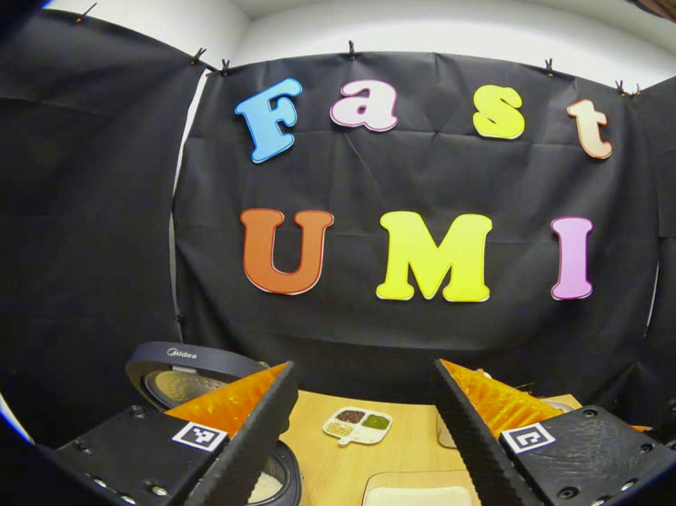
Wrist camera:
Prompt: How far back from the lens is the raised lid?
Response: about 27.2 centimeters

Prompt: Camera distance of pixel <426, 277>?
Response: about 79.2 centimeters

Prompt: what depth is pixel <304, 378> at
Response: about 85.2 centimeters

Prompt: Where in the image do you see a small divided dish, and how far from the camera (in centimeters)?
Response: <358, 424>, 59.6 centimeters

